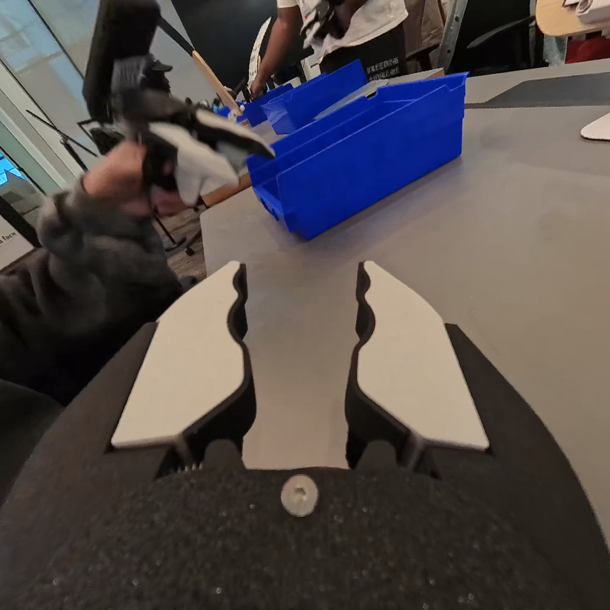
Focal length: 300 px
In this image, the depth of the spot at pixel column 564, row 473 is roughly 6 centimetres.
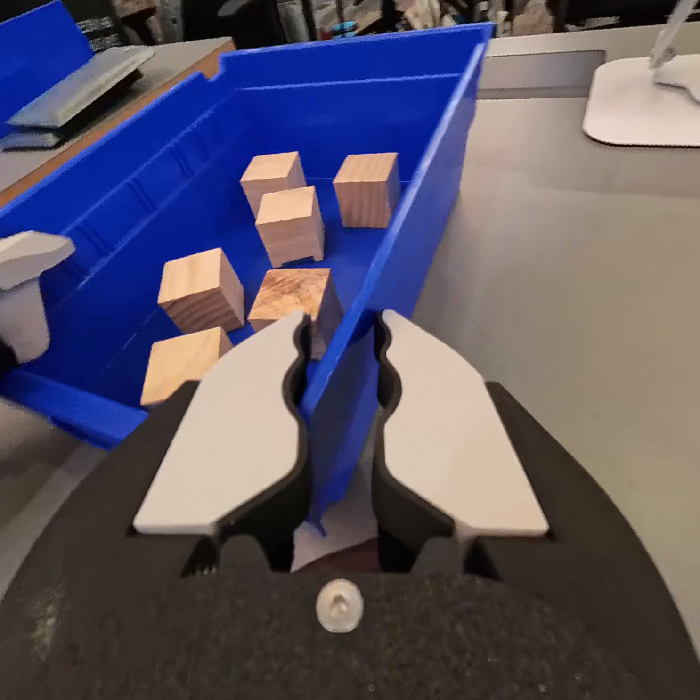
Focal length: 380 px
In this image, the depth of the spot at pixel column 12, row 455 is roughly 23 centimetres.
